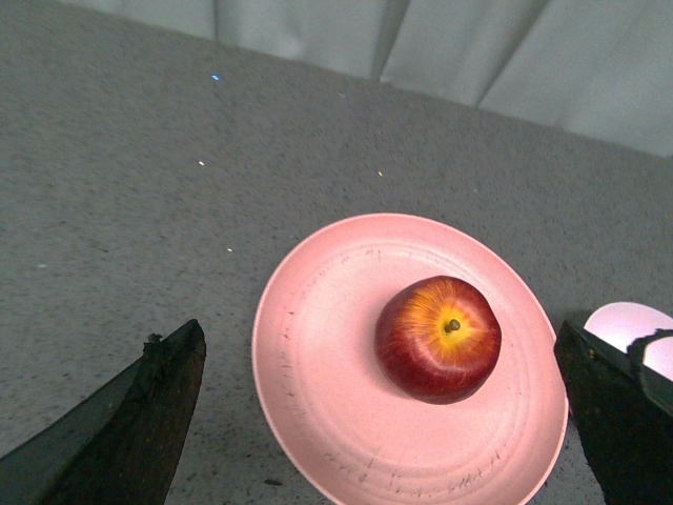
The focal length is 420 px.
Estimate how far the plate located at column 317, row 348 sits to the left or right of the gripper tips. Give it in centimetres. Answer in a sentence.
The lateral offset of the plate located at column 317, row 348 from the gripper fingertips is 2 centimetres left.

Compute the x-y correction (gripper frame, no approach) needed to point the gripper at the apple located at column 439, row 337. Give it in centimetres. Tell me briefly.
Shift 5 centimetres right and 10 centimetres down.

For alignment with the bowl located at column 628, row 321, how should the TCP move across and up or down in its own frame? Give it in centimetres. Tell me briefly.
Move 23 centimetres right and 14 centimetres down.

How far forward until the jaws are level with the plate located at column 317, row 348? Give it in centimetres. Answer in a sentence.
In the gripper's forward direction, the gap from the tips to the plate located at column 317, row 348 measures 15 centimetres.

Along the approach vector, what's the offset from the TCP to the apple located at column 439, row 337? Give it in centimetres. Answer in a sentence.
The approach depth from the fingertips to the apple located at column 439, row 337 is about 11 centimetres.

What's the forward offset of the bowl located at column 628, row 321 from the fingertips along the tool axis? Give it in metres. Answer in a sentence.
Along the tool axis, the bowl located at column 628, row 321 sits beyond the tool tip by 0.19 metres.

